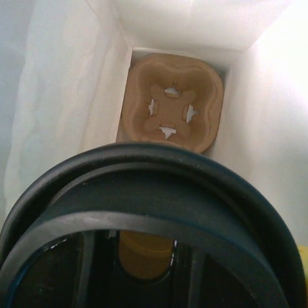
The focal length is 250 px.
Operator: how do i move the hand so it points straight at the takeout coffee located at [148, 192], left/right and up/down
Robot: The move is 0.1 in right and 1.6 in up.
